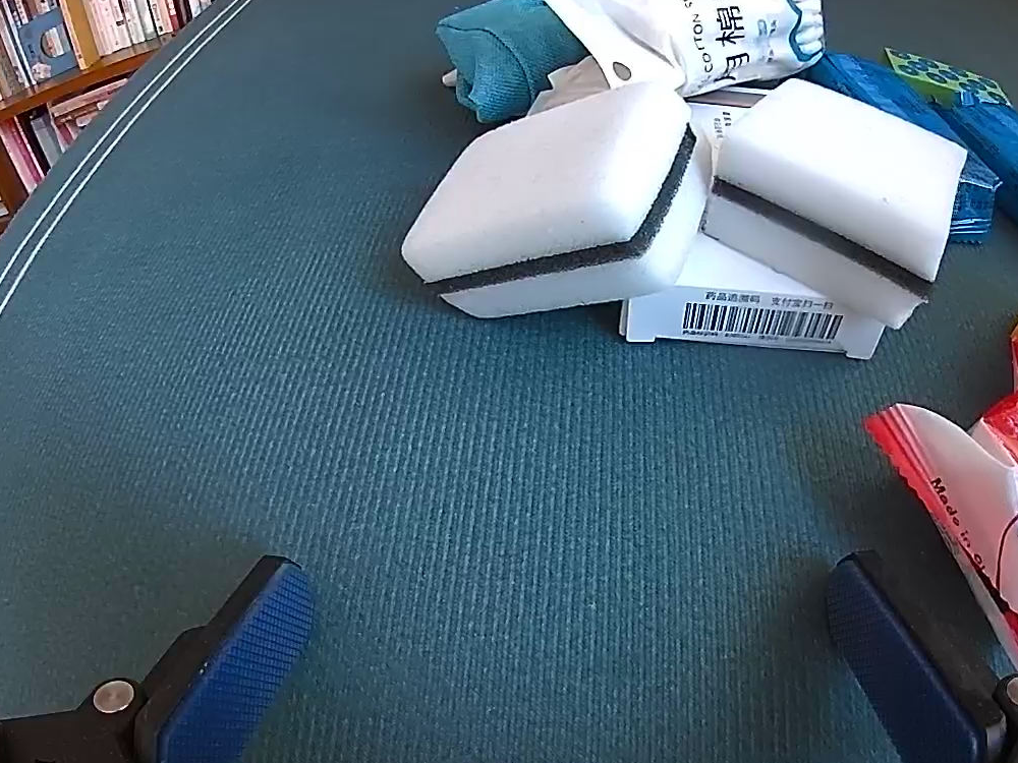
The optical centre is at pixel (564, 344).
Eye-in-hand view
How is the white sponge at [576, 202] positioned relative to the camera? Give its x, y, z in centimeters, where the axes are x right, y down, z forward. Answer: [0.1, -3.2, 11.2]
